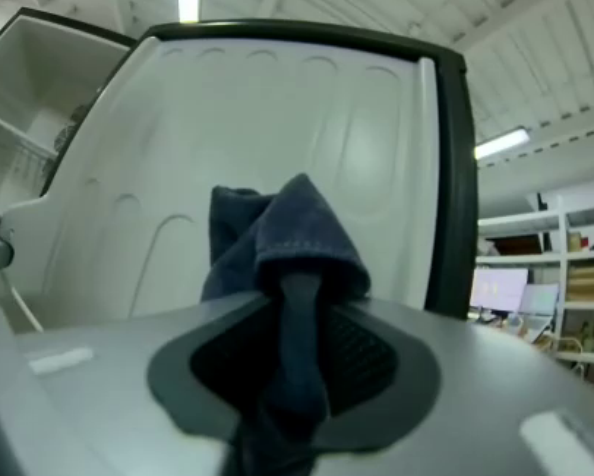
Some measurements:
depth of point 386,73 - 15 cm
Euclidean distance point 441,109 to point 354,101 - 7 cm
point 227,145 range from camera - 16 cm
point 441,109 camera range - 14 cm
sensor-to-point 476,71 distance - 128 cm
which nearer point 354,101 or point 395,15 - point 354,101
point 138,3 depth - 124 cm
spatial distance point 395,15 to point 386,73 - 194 cm
